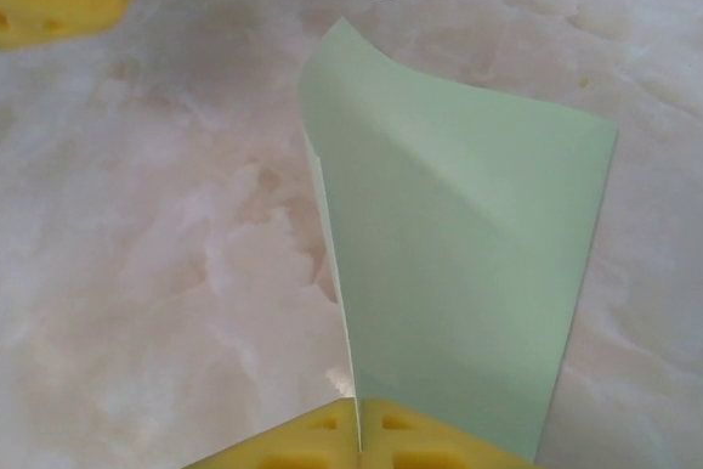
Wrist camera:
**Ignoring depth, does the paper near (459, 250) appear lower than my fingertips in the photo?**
No.

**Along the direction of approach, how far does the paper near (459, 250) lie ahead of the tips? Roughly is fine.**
0.05 meters.

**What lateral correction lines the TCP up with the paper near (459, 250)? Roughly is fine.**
Right 0.03 meters.

